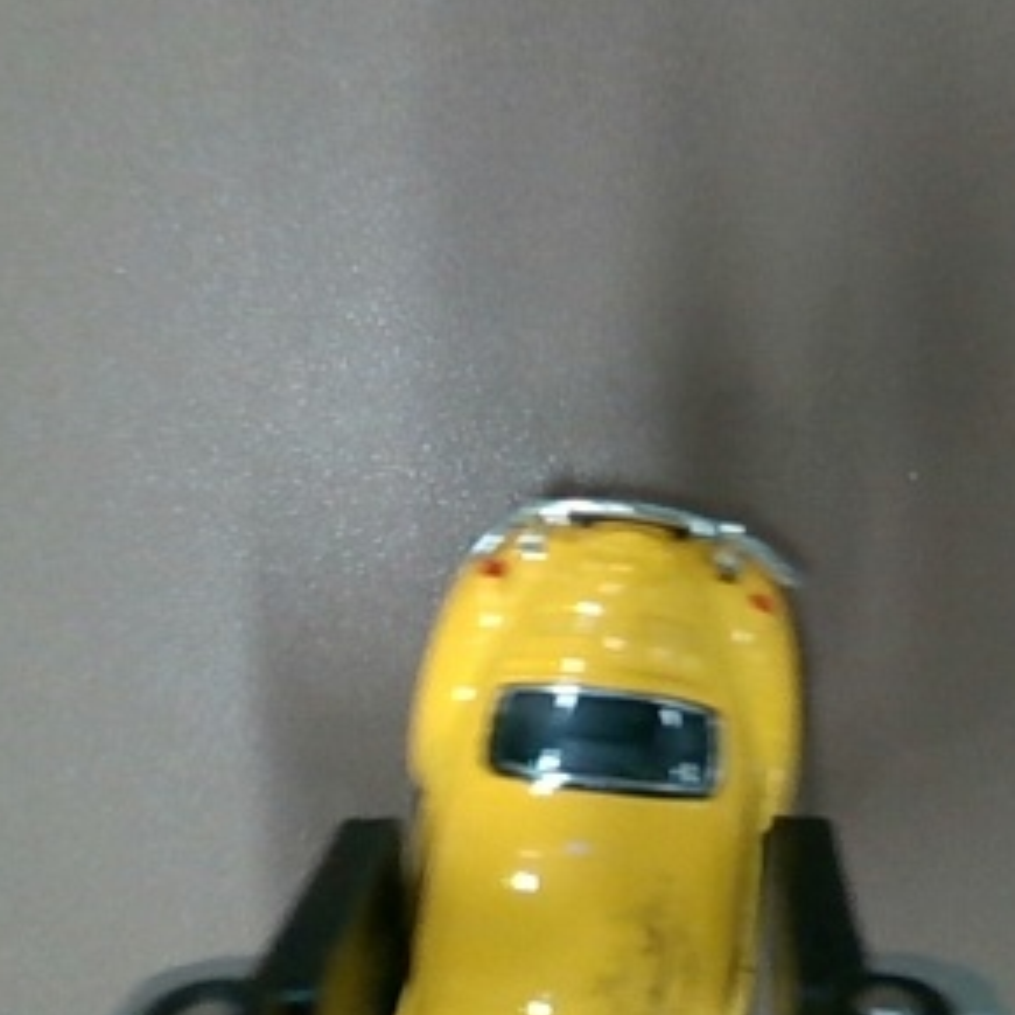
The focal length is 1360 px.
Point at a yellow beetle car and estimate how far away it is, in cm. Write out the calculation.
Location: (610, 677)
Edge pixels: (413, 842), (761, 885)
Size in the image = sqrt((761 - 413)^2 + (885 - 842)^2) = 351 px
Real size: about 3.8 cm
Distance from the camera = focal length * real size / size in the image = 1360 * 3.8 / 351 = 14.7 cm
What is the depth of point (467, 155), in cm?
16.9
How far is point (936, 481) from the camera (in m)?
0.17
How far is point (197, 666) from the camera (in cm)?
17.2
